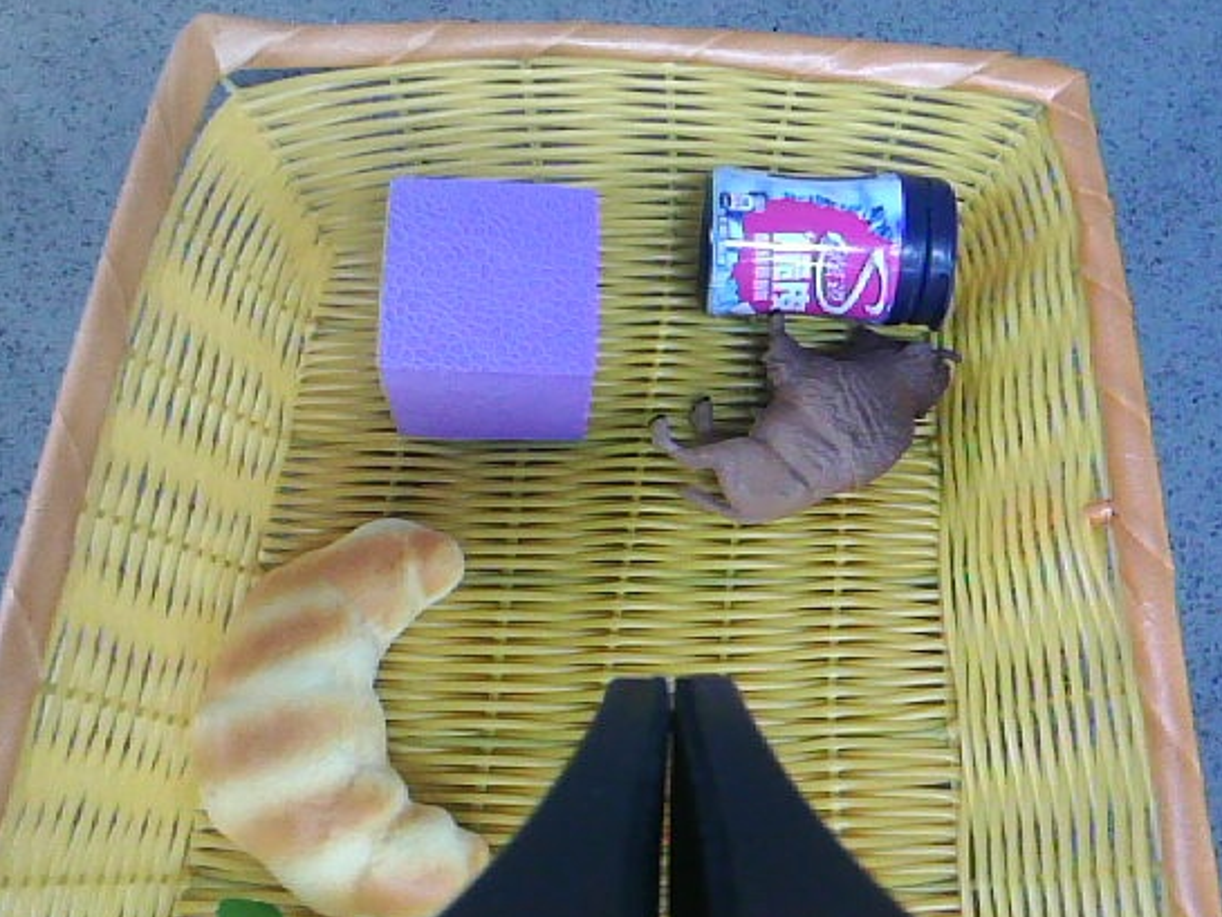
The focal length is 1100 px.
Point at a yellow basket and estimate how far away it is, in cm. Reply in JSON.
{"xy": [949, 644], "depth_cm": 34.0}
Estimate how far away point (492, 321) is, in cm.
30.9
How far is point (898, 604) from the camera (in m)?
0.347
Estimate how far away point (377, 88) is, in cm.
34.7
